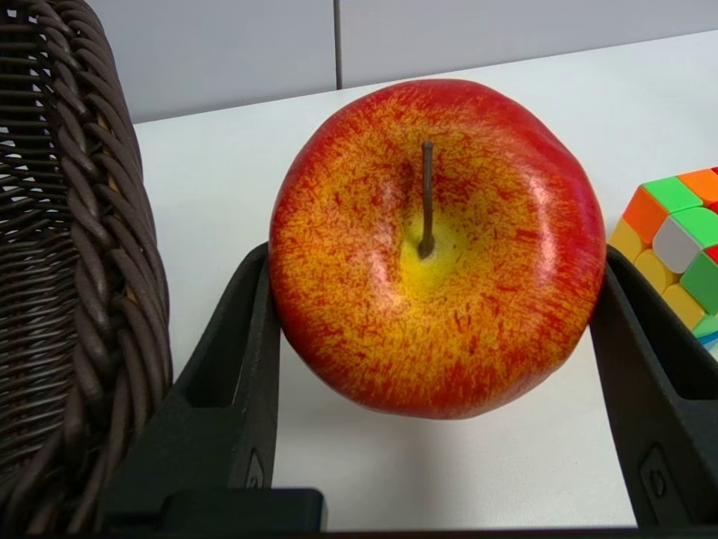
> The worktop near [663, 89] and pixel [298, 507]: which is further from the camera?
The worktop near [663, 89].
> Determine whether pixel [560, 477] or the apple near [436, 250] is closer to the camera.
The apple near [436, 250].
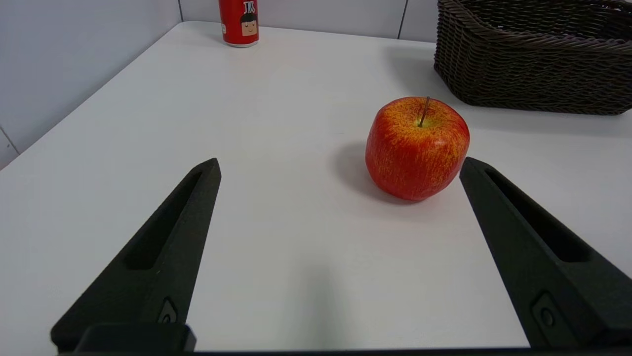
> Pixel [550, 152] and pixel [285, 201]: which is further from the camera?
Pixel [550, 152].
> Determine whether pixel [197, 122] or the apple near [416, 148] is closer to the camera.
The apple near [416, 148].
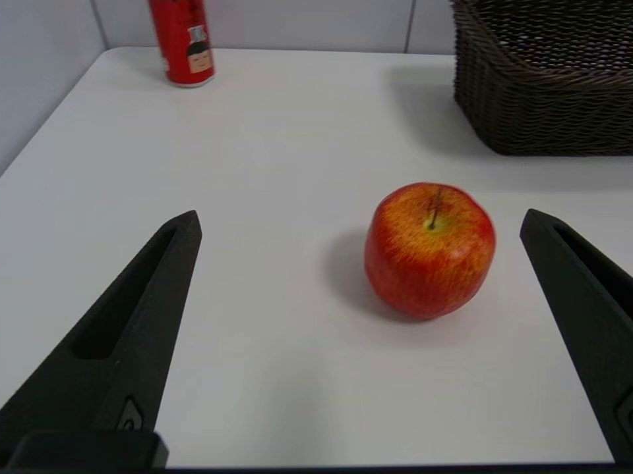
> Pixel [41, 367] and the apple near [430, 250]: which is further from the camera?
The apple near [430, 250].
> Determine whether pixel [88, 286] or pixel [86, 74] is closer to the camera.
Pixel [88, 286].
